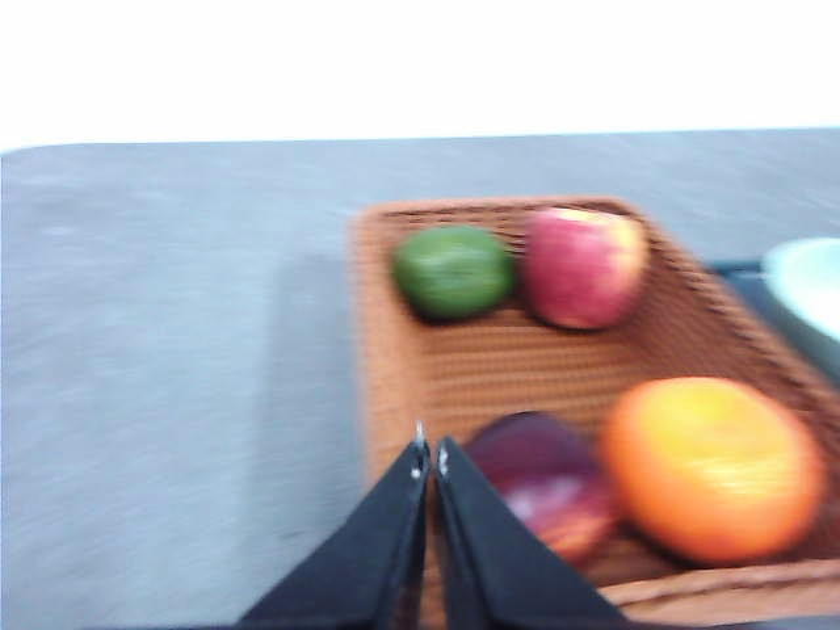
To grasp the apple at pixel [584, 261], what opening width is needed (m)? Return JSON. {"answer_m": 0.069}
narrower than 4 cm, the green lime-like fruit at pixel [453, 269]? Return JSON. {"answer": false}
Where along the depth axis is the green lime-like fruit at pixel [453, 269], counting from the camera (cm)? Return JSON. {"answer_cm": 35.2}
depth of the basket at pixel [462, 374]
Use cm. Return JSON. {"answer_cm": 34.1}
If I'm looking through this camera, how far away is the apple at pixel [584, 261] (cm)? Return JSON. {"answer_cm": 33.7}
